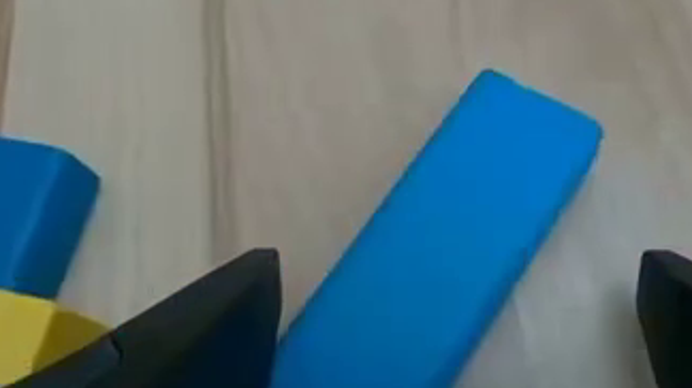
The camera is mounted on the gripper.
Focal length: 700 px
up-down alignment to the yellow block at pixel (5, 346), tool frame ... down 0.3cm
the yellow block at pixel (5, 346) horizontal offset from tool tip ... left 6.5cm
TCP lateral offset to the long blue bar at pixel (430, 295) ... left 0.6cm
